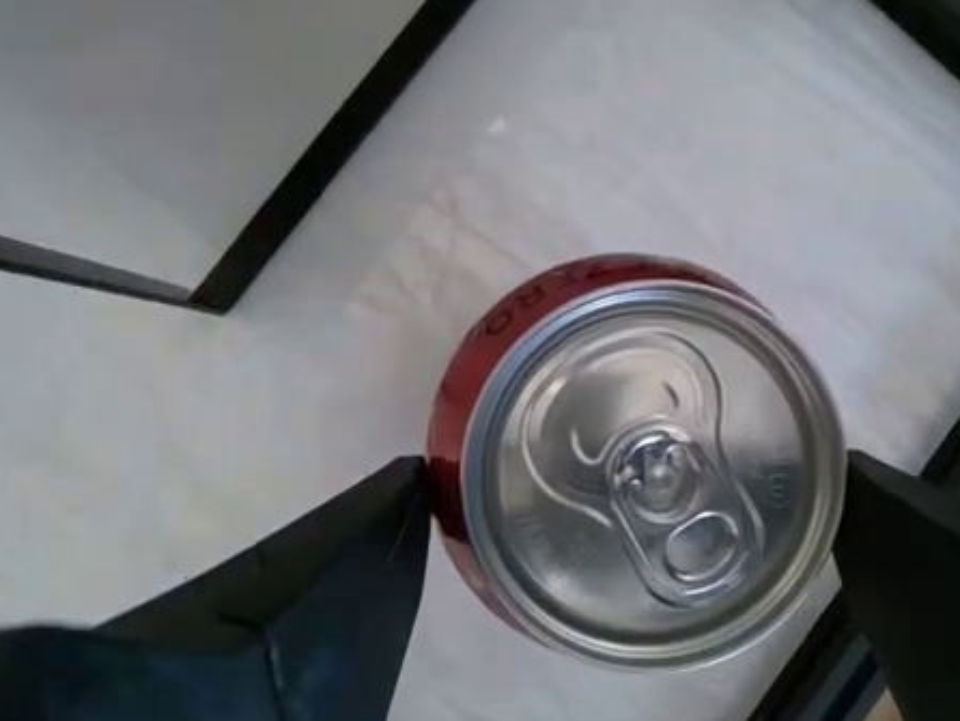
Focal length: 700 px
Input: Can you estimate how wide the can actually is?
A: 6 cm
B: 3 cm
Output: A
